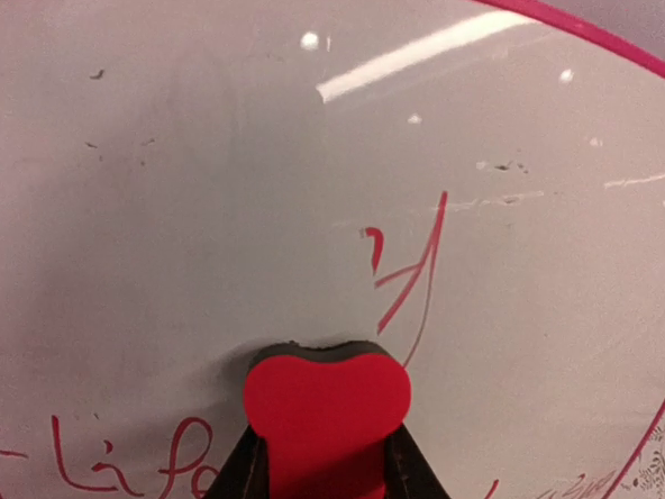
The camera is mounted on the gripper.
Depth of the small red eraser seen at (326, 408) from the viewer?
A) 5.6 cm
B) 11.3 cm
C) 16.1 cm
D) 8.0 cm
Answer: D) 8.0 cm
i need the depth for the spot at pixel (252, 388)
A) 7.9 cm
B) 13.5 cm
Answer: A) 7.9 cm
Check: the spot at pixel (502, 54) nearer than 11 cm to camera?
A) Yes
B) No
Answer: A) Yes
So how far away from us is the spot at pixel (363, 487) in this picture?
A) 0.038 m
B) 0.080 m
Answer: B) 0.080 m
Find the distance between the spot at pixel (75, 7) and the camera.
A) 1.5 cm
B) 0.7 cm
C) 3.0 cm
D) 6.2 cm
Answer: D) 6.2 cm
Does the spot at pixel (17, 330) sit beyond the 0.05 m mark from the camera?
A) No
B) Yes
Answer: B) Yes
